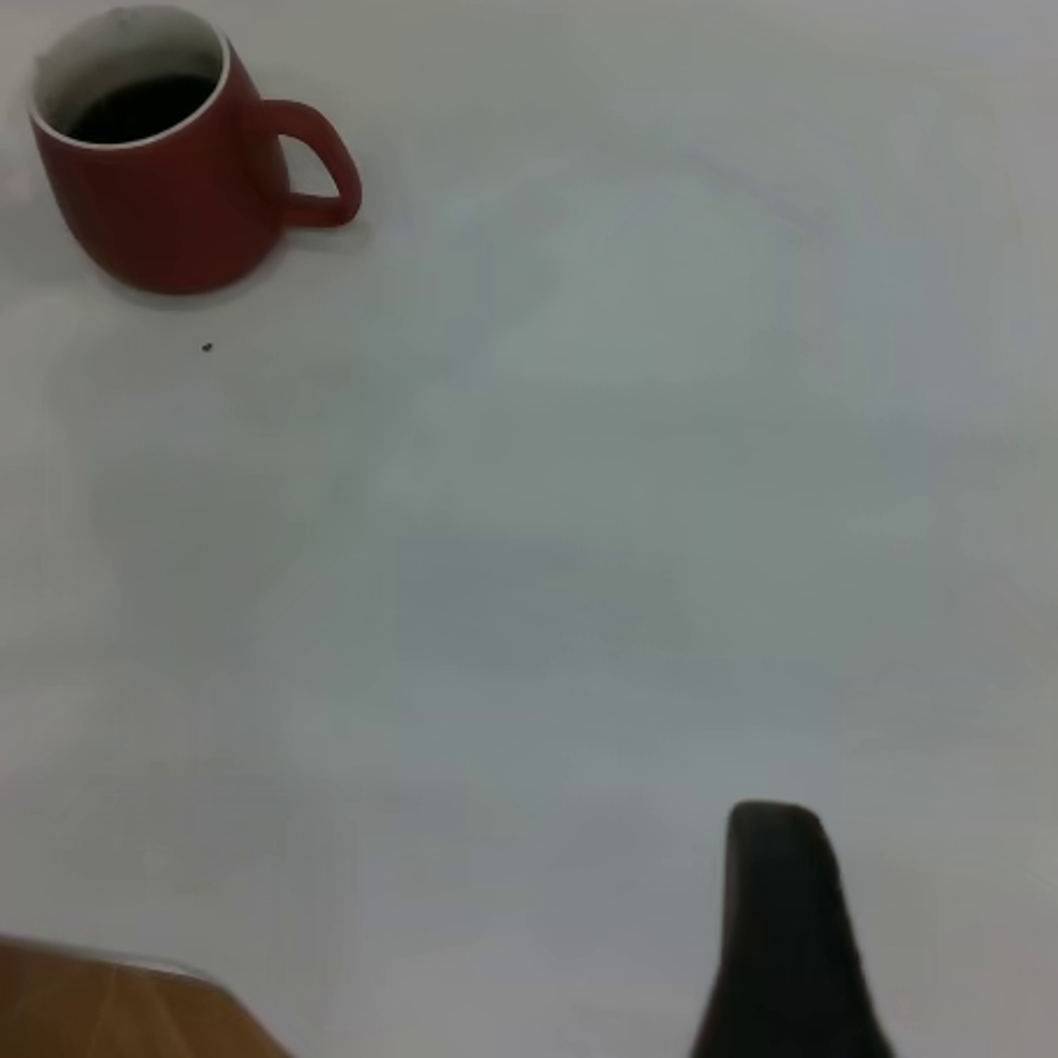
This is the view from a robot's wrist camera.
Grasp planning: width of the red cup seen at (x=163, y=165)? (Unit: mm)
93 mm
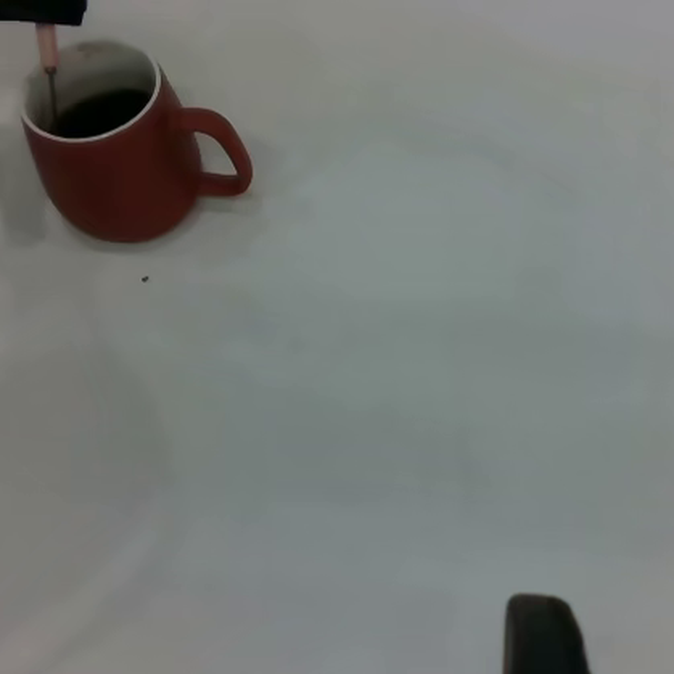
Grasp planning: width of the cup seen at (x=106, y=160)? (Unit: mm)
93 mm
